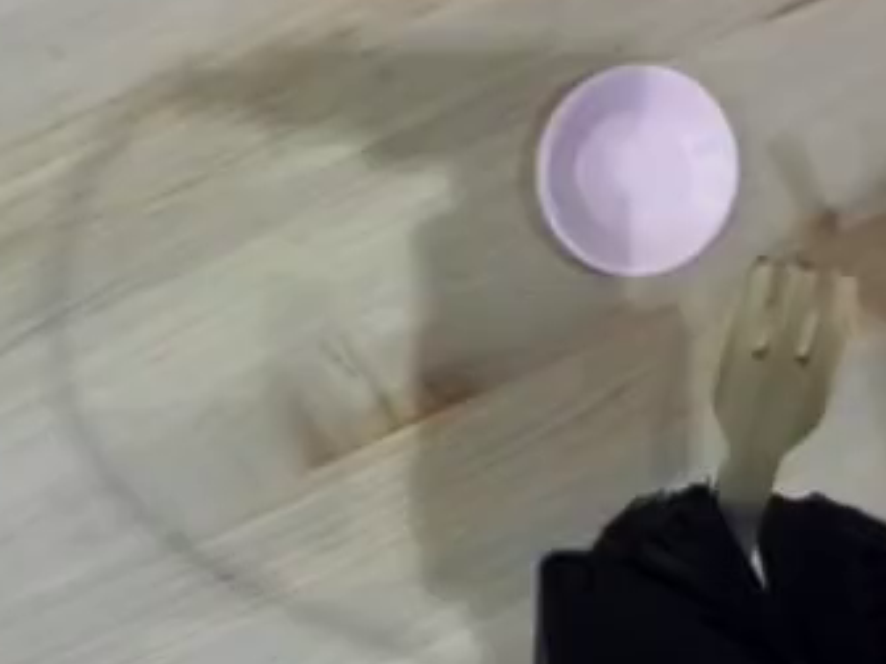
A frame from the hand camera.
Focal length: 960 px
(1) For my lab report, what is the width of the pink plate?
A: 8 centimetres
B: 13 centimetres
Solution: A: 8 centimetres
